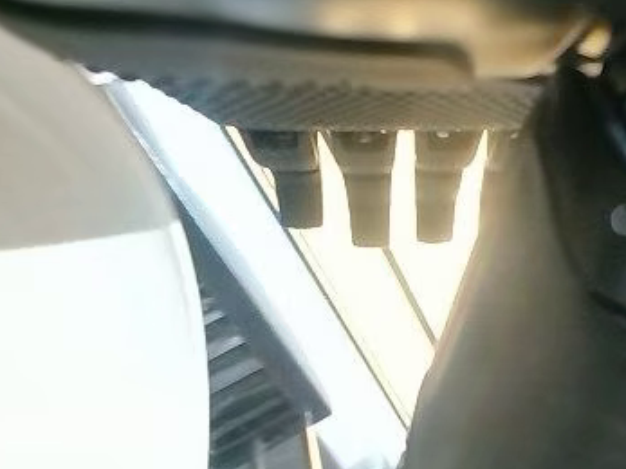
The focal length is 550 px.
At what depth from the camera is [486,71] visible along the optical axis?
2.31 inches

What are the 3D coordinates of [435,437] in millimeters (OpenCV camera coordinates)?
(18, 30, 77)

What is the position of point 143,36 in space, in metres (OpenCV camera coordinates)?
(-0.017, -0.020, 0.064)

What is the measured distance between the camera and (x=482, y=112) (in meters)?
0.070

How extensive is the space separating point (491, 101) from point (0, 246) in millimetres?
192

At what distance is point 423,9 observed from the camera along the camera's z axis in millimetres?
51

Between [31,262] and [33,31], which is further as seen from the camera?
[31,262]

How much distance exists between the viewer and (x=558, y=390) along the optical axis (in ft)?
0.191

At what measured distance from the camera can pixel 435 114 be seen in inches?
2.88

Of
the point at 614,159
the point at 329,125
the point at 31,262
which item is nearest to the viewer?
the point at 614,159

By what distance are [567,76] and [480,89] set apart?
0.014 metres

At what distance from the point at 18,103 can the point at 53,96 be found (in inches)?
0.42

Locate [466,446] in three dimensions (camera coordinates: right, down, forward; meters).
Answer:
(0.021, 0.030, 0.072)

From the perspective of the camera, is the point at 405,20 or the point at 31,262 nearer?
the point at 405,20

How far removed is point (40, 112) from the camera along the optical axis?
0.693ft

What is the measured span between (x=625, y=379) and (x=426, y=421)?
0.110ft

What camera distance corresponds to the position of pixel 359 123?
3.17 inches

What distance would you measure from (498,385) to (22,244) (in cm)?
19.0

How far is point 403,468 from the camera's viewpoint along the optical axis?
0.301 feet

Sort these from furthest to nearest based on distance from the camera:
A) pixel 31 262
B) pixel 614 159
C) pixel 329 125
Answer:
pixel 31 262 → pixel 329 125 → pixel 614 159

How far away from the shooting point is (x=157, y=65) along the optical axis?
6.9 cm

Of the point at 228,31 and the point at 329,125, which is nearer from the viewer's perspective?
the point at 228,31
